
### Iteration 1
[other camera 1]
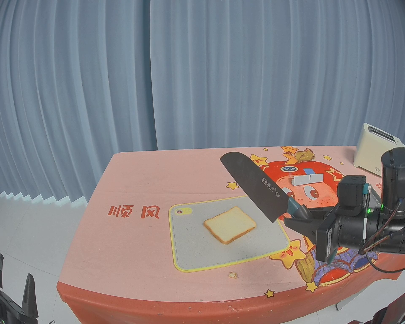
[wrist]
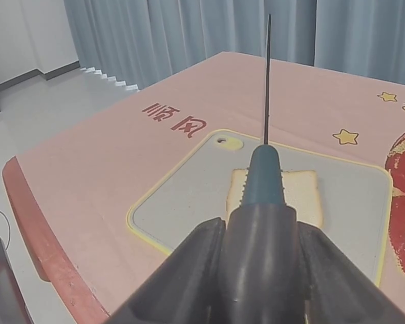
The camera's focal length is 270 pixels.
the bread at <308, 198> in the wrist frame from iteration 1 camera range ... 27 centimetres

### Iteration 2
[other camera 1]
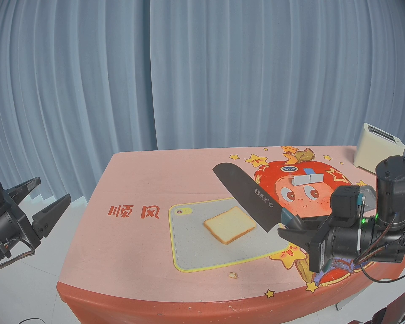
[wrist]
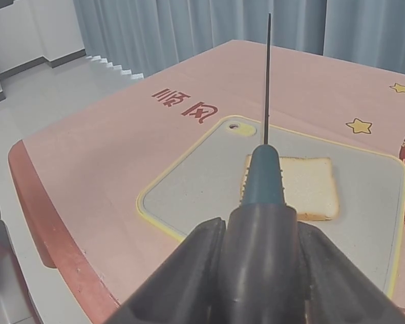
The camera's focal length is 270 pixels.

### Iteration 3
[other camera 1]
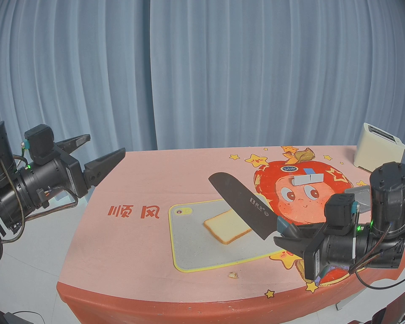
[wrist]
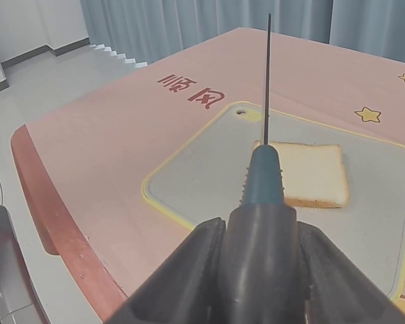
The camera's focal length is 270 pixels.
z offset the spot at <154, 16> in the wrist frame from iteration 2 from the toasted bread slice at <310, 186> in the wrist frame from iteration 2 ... 138 centimetres
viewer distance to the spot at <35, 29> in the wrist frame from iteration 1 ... 266 centimetres
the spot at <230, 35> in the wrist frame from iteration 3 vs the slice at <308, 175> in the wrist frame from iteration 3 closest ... the slice at <308, 175> in the wrist frame from iteration 3
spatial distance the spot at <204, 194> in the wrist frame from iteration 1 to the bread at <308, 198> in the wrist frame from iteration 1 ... 12 centimetres
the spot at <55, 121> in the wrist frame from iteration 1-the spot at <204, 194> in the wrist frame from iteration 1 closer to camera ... the spot at <204, 194> in the wrist frame from iteration 1
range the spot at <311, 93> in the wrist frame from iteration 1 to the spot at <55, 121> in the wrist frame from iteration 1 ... 229 centimetres
